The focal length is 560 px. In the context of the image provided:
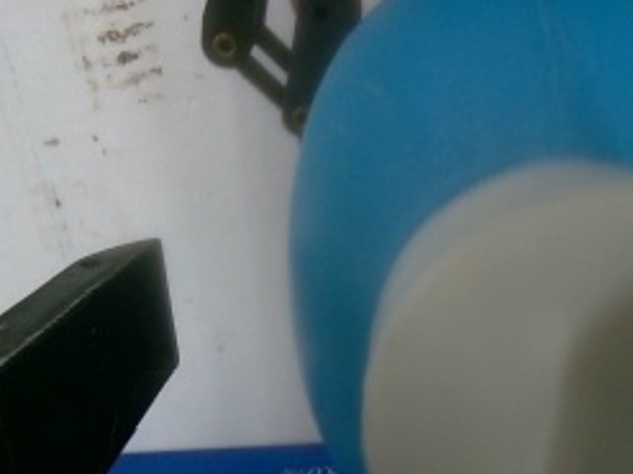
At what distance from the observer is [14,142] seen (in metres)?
0.307

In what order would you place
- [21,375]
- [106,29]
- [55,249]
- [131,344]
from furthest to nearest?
[55,249] > [106,29] > [131,344] > [21,375]

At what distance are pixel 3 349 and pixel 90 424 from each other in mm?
17

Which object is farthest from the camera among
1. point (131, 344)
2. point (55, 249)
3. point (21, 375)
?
point (55, 249)

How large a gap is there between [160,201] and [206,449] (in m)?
0.148

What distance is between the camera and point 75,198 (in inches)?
12.17

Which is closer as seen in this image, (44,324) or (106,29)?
(44,324)

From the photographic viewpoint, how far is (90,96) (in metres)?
0.295

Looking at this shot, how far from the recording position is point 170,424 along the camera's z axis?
33.3cm

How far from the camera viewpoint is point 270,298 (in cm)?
30.5

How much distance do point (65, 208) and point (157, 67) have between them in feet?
0.299

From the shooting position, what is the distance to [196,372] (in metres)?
0.323

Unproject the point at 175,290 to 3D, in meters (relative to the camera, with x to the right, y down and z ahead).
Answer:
(-0.075, 0.029, 0.313)

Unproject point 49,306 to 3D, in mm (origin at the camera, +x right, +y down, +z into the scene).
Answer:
(-35, 9, 78)

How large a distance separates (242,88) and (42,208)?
0.127 meters

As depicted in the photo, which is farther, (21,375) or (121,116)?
(121,116)

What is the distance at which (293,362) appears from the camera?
0.312 metres

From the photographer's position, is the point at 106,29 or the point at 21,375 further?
the point at 106,29

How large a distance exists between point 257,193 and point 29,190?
122 millimetres

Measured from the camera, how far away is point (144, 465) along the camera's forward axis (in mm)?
328

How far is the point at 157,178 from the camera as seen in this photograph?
0.299 meters

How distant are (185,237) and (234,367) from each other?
7.8cm

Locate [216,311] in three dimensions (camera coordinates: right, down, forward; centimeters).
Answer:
(-5.3, 4.1, 31.2)
